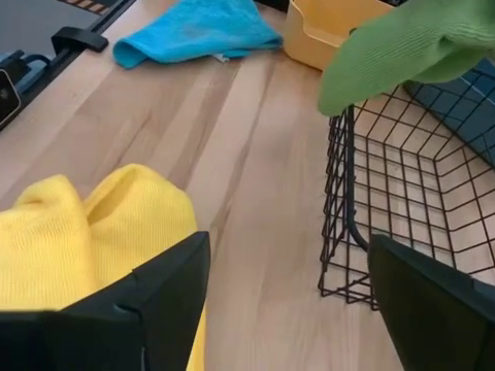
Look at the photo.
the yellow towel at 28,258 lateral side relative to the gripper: Left
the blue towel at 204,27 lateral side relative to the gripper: Left
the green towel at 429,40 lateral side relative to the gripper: Right
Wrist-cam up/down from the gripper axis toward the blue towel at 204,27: Up
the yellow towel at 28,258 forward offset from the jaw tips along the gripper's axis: 8.6 cm
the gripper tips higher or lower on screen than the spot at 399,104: Lower
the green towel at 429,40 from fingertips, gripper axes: 9.2 cm right / 6.8 cm up / 12.6 cm forward
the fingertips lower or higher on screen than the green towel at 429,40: Lower
